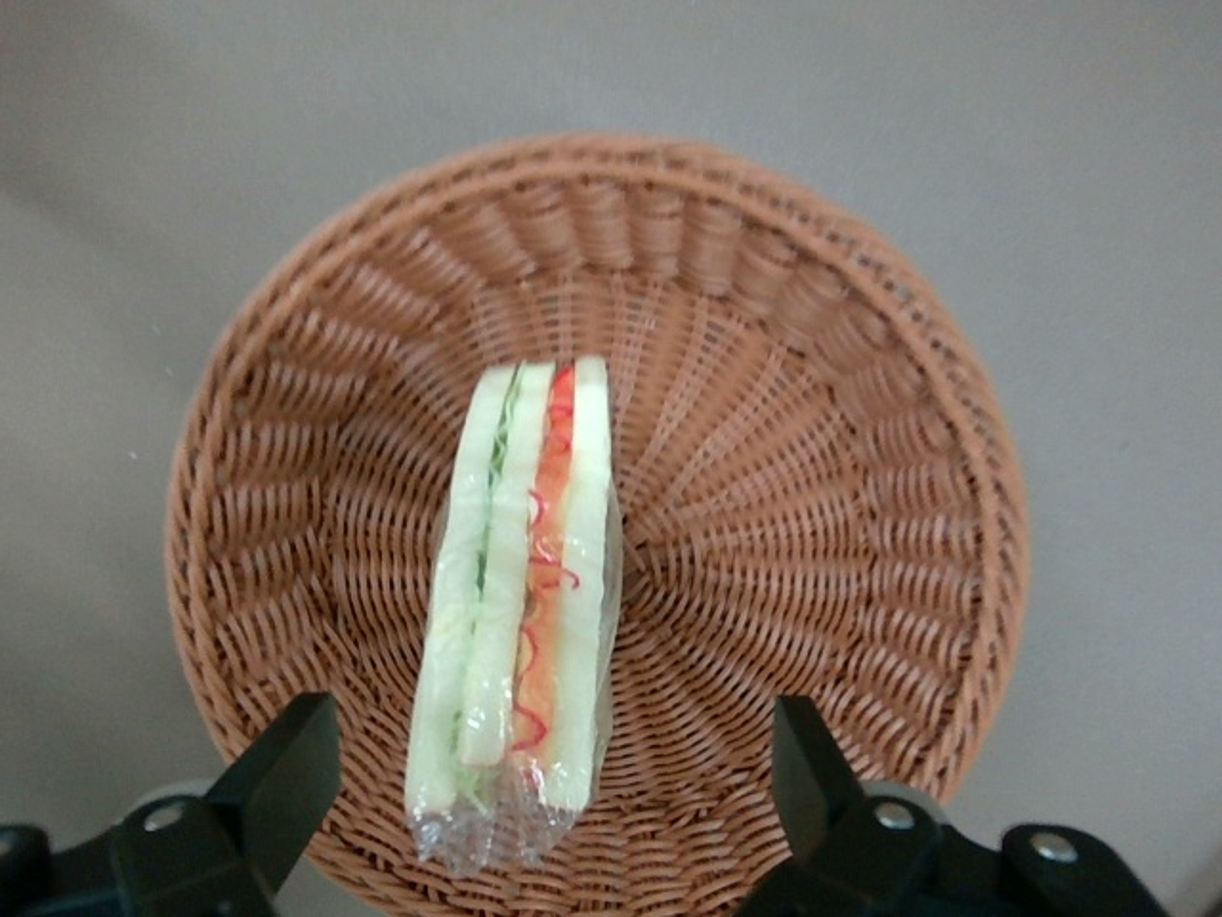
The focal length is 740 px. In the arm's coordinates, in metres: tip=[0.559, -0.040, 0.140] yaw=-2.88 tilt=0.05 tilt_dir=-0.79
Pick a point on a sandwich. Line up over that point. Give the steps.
Sandwich: pixel (520, 595)
Spot straight below the gripper: (573, 649)
Gap right in the image ≈ -0.015 m
Gap up in the image ≈ 0.012 m
Image right, in the arm's axes = (cos(yaw), sin(yaw)) = (cos(-2.88), sin(-2.88)) = (-0.966, -0.259)
Image up, in the arm's axes = (-sin(yaw), cos(yaw)) = (0.259, -0.966)
Move = gap right · image right + gap up · image up = -0.015 · (-0.966, -0.259) + 0.012 · (0.259, -0.966) = (0.018, -0.008) m
New position = tip + move = (0.559, -0.040) + (0.018, -0.008) = (0.577, -0.048) m
Distance to move = √(0.018² + (-0.008)²) = 0.01970 m
Lined up before the move (within 0.02 m)? 0.01970 < 0.02, so yes
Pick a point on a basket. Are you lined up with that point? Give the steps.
Basket: pixel (839, 383)
Spot straight below the gripper: (573, 649)
Gap right in the image ≈ 0.093 m
Gap up in the image ≈ 0.069 m
Image right, in the arm's axes = (cos(yaw), sin(yaw)) = (cos(-2.88), sin(-2.88)) = (-0.966, -0.259)
Image up, in the arm's axes = (-sin(yaw), cos(yaw)) = (0.259, -0.966)
Move = gap right · image right + gap up · image up = 0.093 · (-0.966, -0.259) + 0.069 · (0.259, -0.966) = (-0.072, -0.091) m
New position = tip + move = (0.559, -0.040) + (-0.072, -0.091) = (0.487, -0.131) m
Distance to move = √((-0.072)² + (-0.091)²) = 0.116 m
Lined up (within 0.02 m)? 0.116 ≥ 0.02, so no
